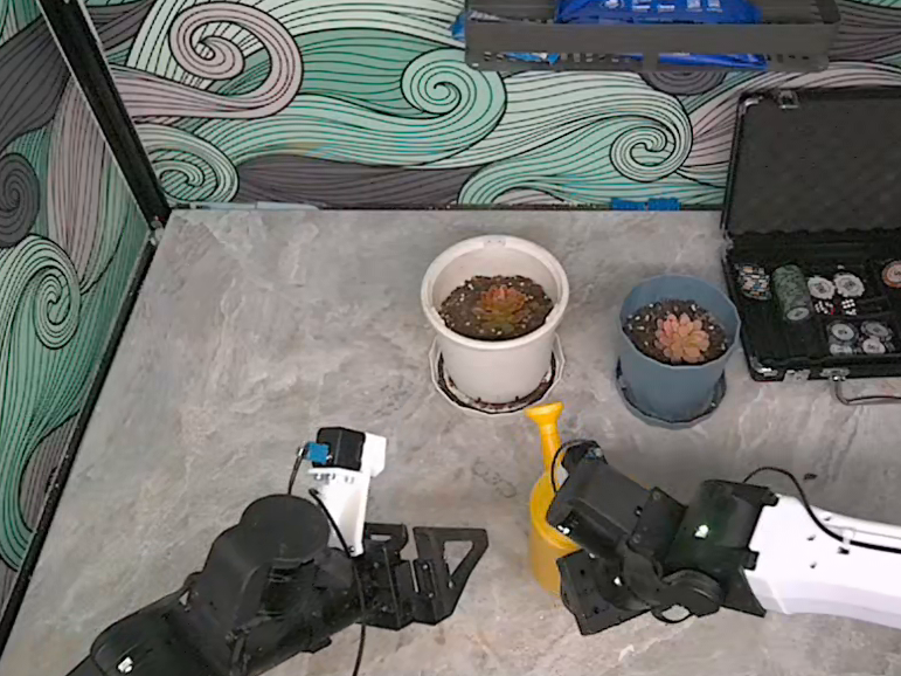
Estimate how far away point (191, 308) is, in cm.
112.0
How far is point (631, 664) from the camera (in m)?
0.835
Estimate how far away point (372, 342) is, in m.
1.086
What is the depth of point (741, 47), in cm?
91.1
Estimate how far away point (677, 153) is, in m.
1.213
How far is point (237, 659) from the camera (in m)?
0.525
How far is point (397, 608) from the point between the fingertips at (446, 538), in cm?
10.9
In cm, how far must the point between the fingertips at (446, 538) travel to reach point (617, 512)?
17.8
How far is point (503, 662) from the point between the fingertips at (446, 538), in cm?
20.5
